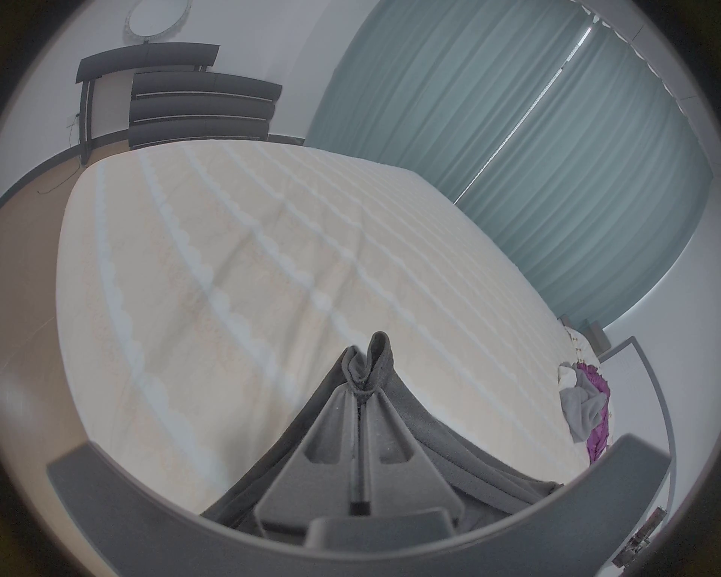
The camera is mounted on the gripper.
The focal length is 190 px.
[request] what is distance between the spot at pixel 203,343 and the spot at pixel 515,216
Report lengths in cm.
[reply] Best guess: 164.7 centimetres.
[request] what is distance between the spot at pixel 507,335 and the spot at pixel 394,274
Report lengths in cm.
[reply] Best guess: 31.0 centimetres.
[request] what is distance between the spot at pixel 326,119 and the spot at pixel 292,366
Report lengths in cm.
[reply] Best guess: 228.6 centimetres.
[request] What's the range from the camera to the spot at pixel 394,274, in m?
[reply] Around 0.276 metres.
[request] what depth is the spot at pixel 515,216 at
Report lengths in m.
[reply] Roughly 1.095 metres from the viewpoint.
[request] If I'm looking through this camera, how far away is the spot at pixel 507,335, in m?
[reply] It's 0.355 metres away.
